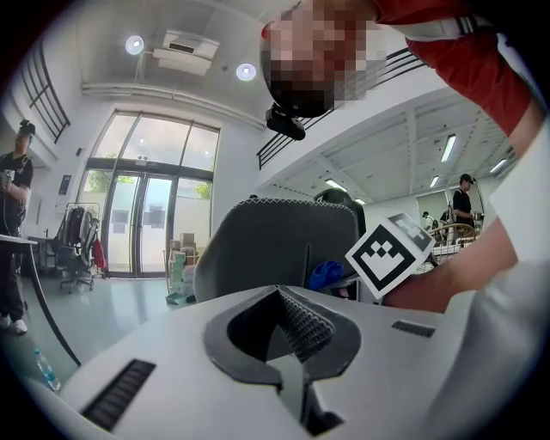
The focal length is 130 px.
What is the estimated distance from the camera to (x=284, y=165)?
9.108ft

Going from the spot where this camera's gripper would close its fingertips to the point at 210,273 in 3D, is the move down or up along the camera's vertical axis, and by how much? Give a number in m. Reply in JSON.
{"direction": "down", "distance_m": 0.037}

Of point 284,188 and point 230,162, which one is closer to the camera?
point 230,162

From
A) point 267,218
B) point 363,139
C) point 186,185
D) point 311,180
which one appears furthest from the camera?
point 311,180

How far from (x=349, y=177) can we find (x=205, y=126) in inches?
185.58

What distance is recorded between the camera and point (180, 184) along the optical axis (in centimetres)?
277.9

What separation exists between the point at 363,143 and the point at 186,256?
397.5 centimetres

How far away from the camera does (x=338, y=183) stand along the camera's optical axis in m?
3.675

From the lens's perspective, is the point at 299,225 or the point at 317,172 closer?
the point at 299,225

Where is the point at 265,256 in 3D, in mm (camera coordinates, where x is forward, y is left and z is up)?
(205, 16, -57)

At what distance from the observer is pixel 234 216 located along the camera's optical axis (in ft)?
0.634

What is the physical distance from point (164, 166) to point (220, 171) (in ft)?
4.795

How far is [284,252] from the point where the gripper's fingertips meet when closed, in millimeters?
105

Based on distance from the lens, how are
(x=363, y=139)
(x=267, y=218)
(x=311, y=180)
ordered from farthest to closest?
(x=311, y=180)
(x=363, y=139)
(x=267, y=218)

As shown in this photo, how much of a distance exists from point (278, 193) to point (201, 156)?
2635 millimetres

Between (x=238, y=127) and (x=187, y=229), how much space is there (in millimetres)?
3524

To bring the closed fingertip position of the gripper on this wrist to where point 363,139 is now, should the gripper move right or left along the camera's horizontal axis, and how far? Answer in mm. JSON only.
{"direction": "right", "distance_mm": 1793}

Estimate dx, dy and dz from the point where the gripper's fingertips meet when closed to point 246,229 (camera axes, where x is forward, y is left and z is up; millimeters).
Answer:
(87, 53, 40)

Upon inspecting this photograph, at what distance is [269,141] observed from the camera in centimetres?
345.6

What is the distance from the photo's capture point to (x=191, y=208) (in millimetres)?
2882

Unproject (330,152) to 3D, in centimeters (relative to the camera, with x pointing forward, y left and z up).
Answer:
(258.0, -123.4, 154.6)

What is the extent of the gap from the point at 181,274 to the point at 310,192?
455.5 centimetres

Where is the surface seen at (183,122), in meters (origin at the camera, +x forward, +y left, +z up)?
(2.828, 2.742, 2.962)

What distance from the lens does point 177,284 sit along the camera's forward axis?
1586 mm

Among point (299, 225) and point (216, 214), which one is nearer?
point (299, 225)

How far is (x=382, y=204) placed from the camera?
15.554 feet

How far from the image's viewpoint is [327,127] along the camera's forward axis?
1949 mm
